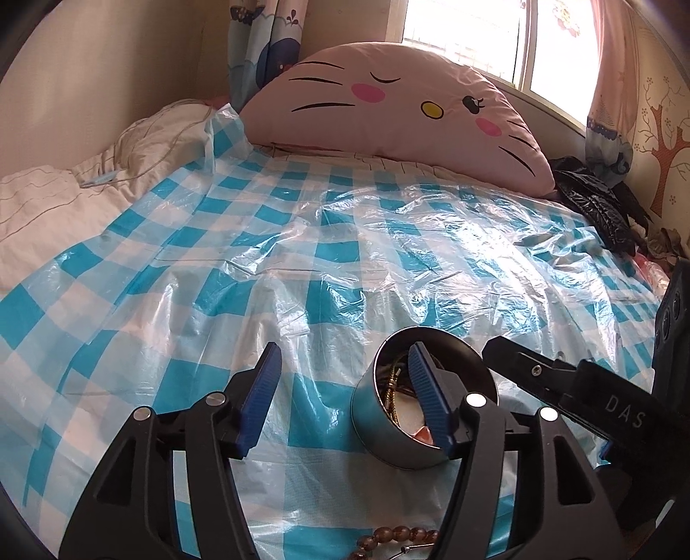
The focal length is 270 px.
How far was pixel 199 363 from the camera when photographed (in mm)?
185

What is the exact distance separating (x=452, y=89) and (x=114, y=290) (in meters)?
0.948

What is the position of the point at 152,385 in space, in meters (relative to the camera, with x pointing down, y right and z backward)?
(0.081, -0.146, -0.155)

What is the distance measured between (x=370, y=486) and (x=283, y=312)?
0.533 feet

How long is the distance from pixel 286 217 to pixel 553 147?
1248 mm

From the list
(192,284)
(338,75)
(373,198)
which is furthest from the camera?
(338,75)

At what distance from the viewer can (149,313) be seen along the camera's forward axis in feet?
0.635

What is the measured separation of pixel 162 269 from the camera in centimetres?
24.6

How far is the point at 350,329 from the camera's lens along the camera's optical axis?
235mm

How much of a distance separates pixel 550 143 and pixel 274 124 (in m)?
1.179

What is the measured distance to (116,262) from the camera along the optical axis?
0.222 meters

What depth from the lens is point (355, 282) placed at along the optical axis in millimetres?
287

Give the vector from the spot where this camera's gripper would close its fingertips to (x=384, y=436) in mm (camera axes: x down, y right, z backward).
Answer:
(59, 26, -9)

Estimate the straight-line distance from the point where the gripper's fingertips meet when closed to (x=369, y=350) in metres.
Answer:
0.099

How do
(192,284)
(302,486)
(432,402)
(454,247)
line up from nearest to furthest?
1. (432,402)
2. (302,486)
3. (192,284)
4. (454,247)

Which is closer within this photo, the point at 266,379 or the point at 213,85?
the point at 266,379

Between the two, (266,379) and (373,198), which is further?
(373,198)

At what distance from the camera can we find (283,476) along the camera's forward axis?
0.129 meters

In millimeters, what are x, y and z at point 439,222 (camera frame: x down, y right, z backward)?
(-111, 185, -477)

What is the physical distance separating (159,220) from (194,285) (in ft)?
0.553

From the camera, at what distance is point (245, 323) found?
0.222 m

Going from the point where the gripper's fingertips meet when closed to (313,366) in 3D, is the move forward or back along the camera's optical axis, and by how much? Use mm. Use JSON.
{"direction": "forward", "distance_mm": 69}

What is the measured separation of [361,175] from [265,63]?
515mm

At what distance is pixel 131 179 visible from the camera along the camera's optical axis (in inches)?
14.47

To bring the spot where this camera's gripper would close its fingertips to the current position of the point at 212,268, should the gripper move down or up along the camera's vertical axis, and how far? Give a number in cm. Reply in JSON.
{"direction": "up", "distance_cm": 4.8}

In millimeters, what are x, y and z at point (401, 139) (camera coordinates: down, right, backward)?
(-420, 175, -700)
